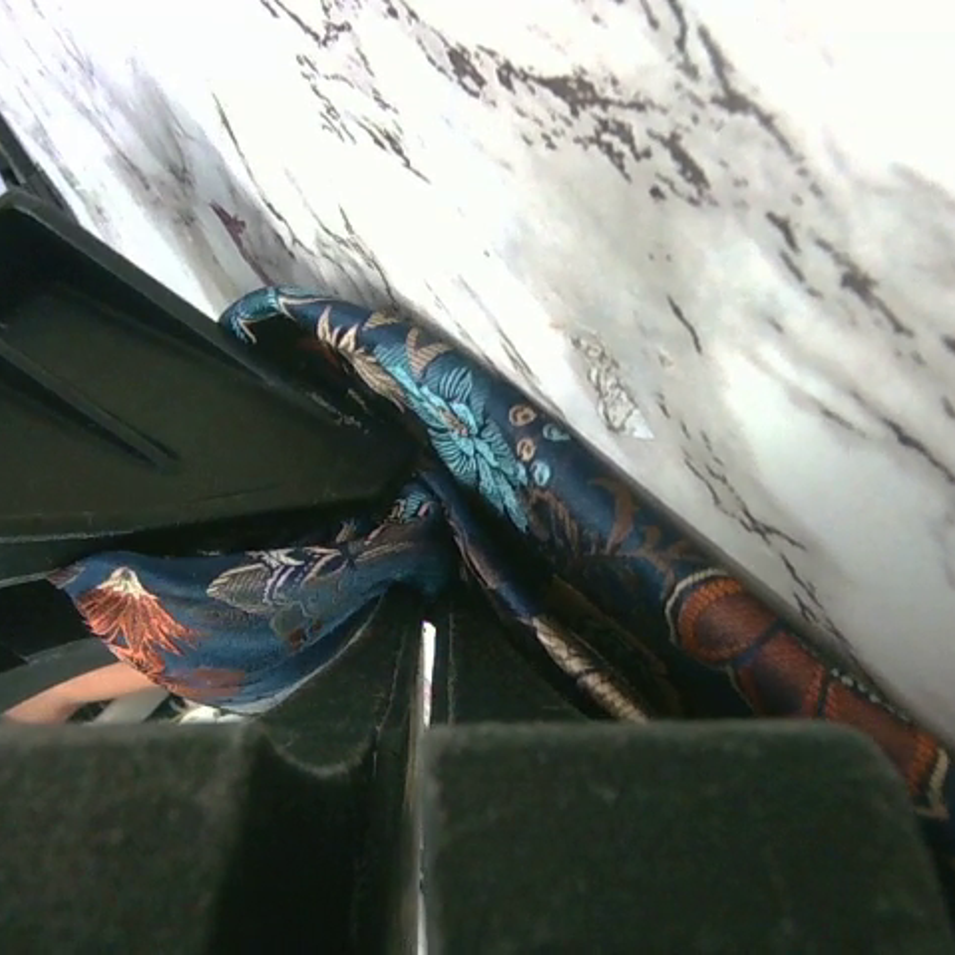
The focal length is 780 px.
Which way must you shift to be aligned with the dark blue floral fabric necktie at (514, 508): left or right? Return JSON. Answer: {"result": "right"}
